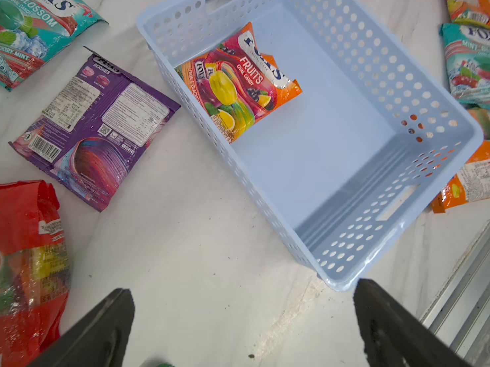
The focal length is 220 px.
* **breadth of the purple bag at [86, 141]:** 4.8in.
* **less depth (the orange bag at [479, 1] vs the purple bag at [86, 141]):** The purple bag.
